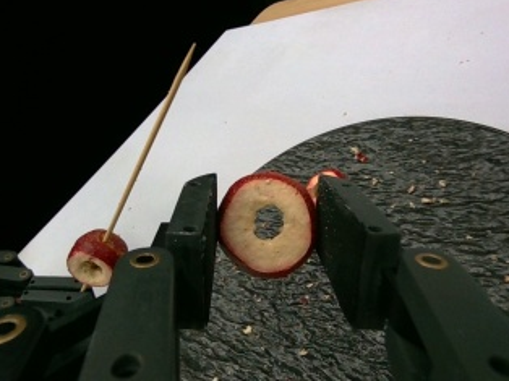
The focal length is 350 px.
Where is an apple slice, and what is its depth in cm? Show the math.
Position in the image: (266, 252)
Edges: (267, 172), (267, 276)
Size in pixels = 276 - 172 = 104 px
Real size ≈ 3.0 cm
Distance = focal length × real size / size in pixels = 350 × 3.0 / 104 = 10.1 cm
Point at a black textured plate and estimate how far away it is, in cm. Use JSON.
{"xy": [477, 193], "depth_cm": 16.2}
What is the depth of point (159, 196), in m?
0.359
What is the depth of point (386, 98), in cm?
26.0
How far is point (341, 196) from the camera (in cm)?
8.9
